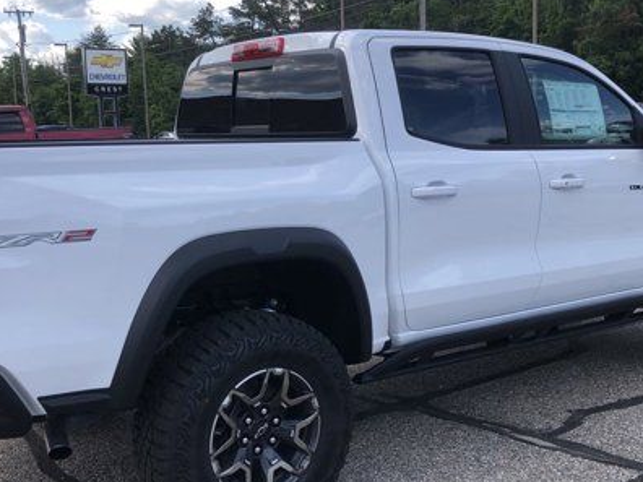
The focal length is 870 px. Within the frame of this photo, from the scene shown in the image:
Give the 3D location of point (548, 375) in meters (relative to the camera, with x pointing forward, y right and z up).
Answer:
(5.35, 1.40, -0.84)

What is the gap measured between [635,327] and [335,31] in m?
3.83

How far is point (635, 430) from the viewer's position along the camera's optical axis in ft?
14.1

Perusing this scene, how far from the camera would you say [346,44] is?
3.80m

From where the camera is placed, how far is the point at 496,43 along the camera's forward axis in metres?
4.36

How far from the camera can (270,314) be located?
3296mm

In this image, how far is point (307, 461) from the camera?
10.8 feet

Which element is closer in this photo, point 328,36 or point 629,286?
point 328,36

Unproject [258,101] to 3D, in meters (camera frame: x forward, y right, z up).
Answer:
(4.31, -0.31, 0.69)

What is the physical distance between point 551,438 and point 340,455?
1371 mm

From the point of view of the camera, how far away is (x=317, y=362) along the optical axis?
10.7ft

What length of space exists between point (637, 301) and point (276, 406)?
8.28 feet

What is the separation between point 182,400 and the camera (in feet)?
9.66

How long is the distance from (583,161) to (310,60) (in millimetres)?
1536

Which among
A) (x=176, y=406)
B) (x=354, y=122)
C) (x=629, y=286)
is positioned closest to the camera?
(x=176, y=406)

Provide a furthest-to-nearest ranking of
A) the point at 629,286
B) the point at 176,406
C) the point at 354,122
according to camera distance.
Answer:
the point at 629,286
the point at 354,122
the point at 176,406

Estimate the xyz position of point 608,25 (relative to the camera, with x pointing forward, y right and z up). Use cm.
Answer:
(6066, 1968, 1479)

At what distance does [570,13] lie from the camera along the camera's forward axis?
69.8 meters

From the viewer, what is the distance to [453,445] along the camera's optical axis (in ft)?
13.7

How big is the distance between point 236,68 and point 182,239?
1741mm

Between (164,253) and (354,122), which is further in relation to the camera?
(354,122)

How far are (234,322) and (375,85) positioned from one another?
1272 millimetres
